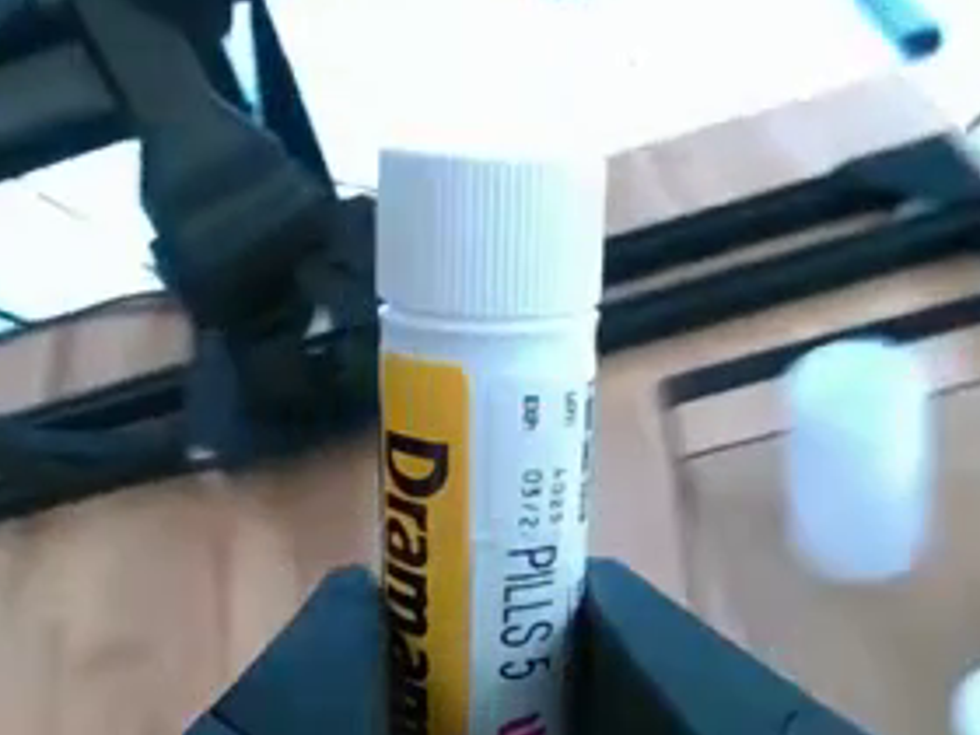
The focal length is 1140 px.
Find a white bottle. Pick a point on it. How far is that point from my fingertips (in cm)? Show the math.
Where the fingertips would meet: at (481, 610), depth ≈ 10.9 cm
White bottle: at (495, 222), depth ≈ 8.5 cm
Forward = object depth − fingertip depth = 8.5 − 10.9 = -2.4 cm
Right of the fingertips ≈ -0.1 cm
Down from the fingertips ≈ -3.3 cm
Total distance = √(forward² + right² + down²) = √((-2.4)² + (-0.1)² + (-3.3)²) = 4.1 cm
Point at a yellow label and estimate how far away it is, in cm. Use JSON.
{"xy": [425, 386], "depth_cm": 8.9}
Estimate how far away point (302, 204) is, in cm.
57.4
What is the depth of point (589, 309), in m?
0.091
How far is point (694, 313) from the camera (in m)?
0.601
